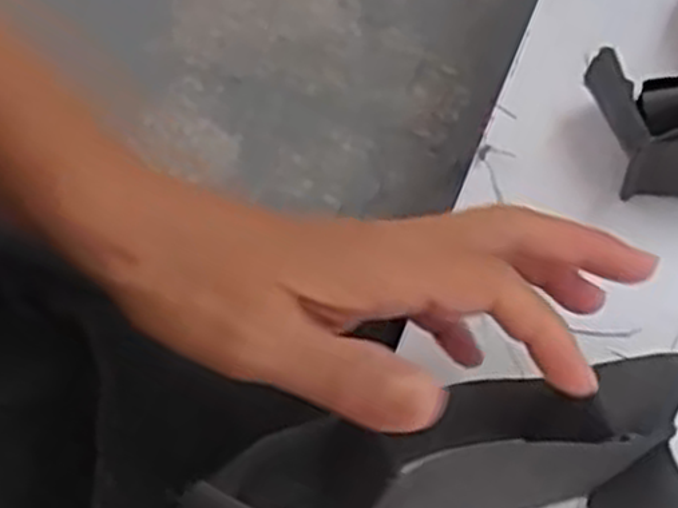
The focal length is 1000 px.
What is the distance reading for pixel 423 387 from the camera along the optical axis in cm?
24.3

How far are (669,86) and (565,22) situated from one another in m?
0.083

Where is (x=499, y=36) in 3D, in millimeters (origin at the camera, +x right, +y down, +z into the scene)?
(223, -298, 1366)

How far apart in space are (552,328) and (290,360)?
74 millimetres

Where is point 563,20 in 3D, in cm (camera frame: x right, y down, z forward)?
(10.0, -10.3, 43.6)

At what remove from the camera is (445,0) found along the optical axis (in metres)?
1.430

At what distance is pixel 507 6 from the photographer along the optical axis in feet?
4.587

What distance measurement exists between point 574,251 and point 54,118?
0.521 feet

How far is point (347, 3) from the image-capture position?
147.4 centimetres

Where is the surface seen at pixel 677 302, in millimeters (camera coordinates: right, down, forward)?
(131, 19, 373)

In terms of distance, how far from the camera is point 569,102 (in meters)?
0.418

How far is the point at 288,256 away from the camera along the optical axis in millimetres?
273

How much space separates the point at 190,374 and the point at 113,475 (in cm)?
4.4

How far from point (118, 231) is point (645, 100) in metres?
0.201

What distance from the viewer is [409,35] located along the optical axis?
143.2 cm

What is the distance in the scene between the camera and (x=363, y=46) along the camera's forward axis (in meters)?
1.466

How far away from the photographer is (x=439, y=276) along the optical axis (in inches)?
10.78
